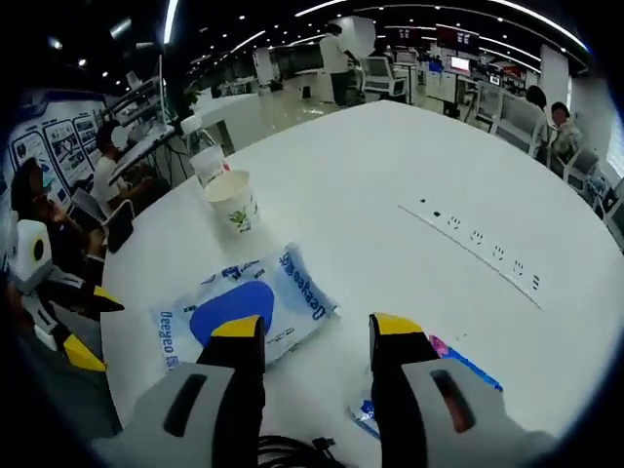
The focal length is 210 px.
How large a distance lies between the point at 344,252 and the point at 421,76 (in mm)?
4993

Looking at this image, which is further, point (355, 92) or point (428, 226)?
point (355, 92)

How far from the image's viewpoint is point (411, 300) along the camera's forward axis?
192 mm

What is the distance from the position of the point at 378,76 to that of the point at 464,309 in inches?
112.51

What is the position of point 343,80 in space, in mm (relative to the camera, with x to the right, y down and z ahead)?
(475, -2502, 2740)

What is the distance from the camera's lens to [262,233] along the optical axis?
0.291m

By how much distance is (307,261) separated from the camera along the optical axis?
24.8cm

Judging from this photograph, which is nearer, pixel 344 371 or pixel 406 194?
pixel 344 371

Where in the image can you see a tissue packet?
(472,366)

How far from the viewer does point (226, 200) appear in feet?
0.752

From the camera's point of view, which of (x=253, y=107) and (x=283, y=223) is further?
(x=253, y=107)

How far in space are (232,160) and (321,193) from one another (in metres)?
0.308

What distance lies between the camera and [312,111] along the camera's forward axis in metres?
3.195

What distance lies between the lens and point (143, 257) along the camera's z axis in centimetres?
29.5

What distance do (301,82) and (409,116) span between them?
4942mm

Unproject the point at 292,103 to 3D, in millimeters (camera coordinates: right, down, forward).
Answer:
(-508, -2799, 3908)

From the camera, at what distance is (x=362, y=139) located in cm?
46.8

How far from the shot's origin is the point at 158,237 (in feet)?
1.078
